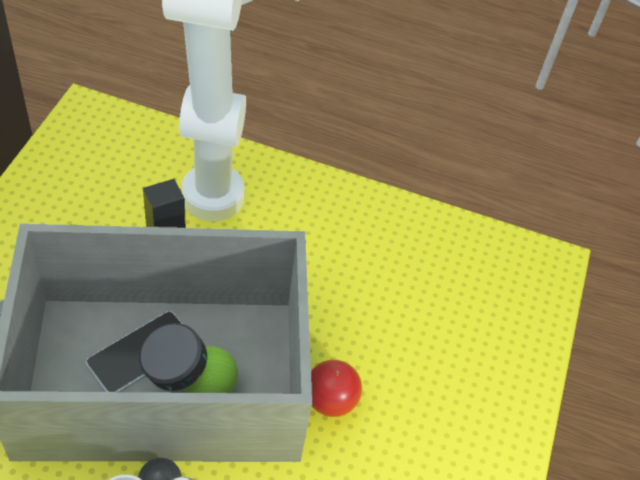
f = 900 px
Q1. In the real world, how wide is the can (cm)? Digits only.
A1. 8.2

